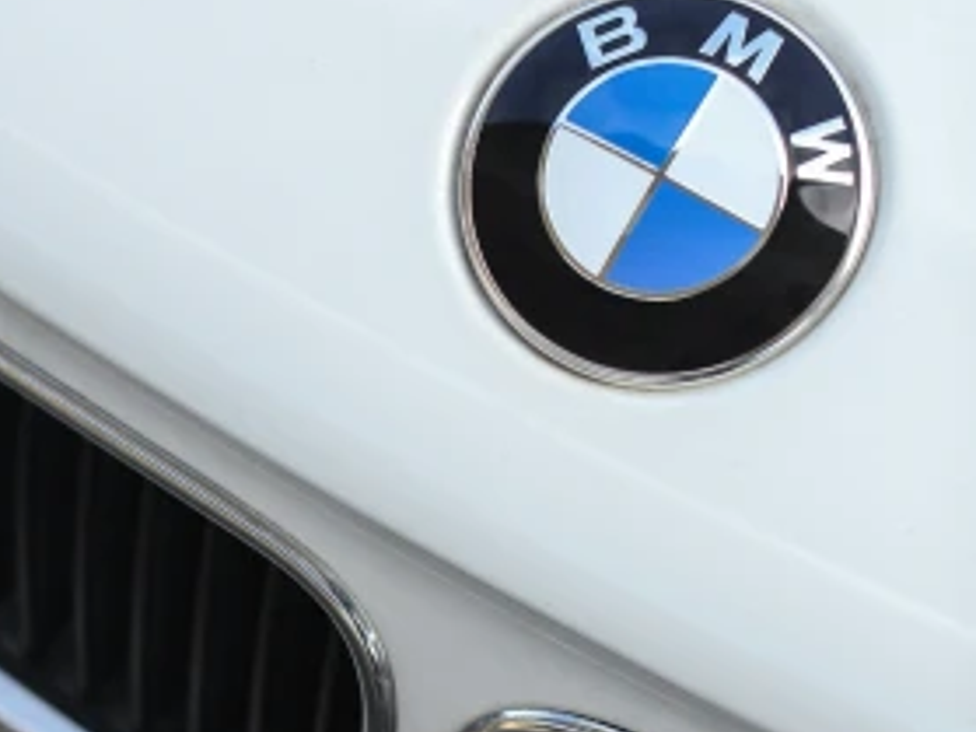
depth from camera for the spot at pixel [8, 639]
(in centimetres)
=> 107.1 cm
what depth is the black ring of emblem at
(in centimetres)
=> 91.5 cm
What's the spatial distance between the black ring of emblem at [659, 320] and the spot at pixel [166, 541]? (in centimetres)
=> 14.9 cm
